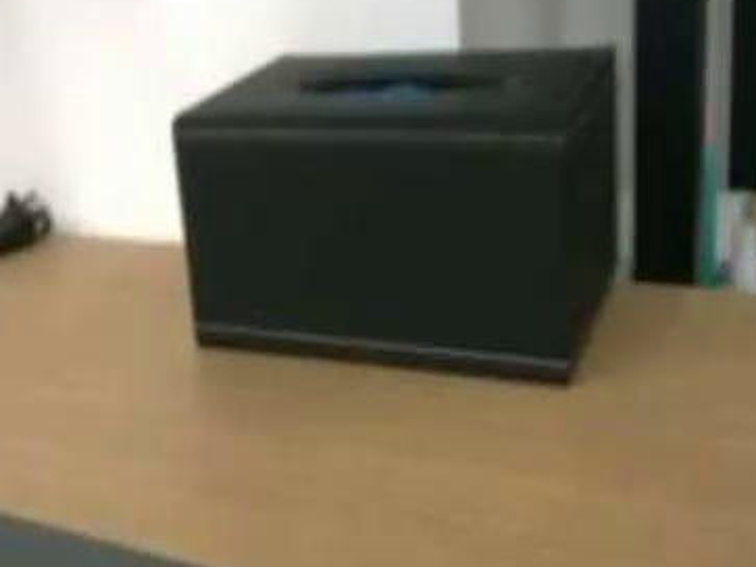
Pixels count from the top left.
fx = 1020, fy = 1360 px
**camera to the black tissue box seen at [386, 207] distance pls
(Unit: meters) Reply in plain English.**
It's about 0.481 meters away.

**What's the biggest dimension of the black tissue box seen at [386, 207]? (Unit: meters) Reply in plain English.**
Around 0.220 meters long.

